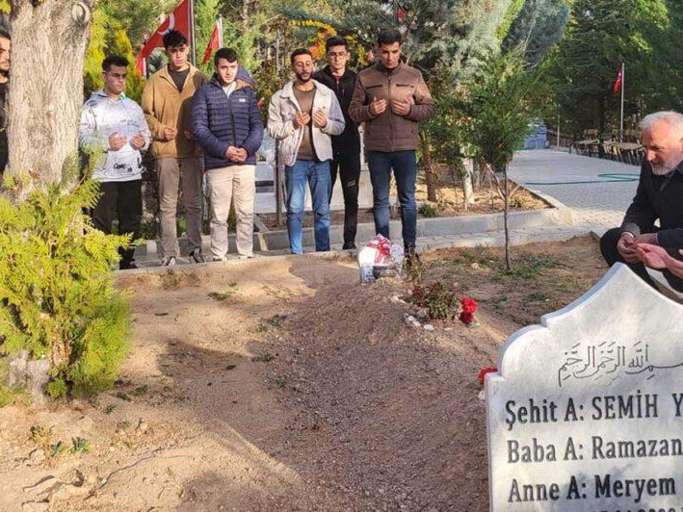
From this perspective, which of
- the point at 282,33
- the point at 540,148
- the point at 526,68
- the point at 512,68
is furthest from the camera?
the point at 540,148

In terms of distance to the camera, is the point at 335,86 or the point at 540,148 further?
the point at 540,148

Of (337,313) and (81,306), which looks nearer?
(81,306)

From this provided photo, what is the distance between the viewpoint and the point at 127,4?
2028cm

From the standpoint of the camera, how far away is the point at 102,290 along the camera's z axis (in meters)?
4.35

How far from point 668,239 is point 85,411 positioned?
3295 mm

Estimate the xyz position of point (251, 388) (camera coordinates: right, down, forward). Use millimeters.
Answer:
(-505, 747, 4965)

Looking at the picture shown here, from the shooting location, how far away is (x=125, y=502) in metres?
3.56

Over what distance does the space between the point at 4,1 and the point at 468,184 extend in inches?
260

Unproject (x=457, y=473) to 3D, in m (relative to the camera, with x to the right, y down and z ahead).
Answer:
(0.48, 0.90, 3.65)

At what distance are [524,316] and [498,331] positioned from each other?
731 mm

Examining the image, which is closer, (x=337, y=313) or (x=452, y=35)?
(x=337, y=313)

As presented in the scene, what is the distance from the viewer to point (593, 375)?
10.2 feet

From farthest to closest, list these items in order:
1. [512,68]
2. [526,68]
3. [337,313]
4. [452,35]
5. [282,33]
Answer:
[282,33] > [526,68] > [452,35] > [512,68] > [337,313]

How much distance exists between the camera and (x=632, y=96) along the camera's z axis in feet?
142

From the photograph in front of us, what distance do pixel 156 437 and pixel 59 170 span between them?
1410 millimetres

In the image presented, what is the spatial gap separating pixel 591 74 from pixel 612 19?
9.07ft

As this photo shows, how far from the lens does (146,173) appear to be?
35.3 feet

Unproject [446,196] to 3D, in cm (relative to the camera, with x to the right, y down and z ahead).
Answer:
(160, -90, 1340)

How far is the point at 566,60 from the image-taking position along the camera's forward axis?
144 feet

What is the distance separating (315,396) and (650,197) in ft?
7.91

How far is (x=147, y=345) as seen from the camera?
5.56 m

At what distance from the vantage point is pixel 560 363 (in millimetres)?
3084
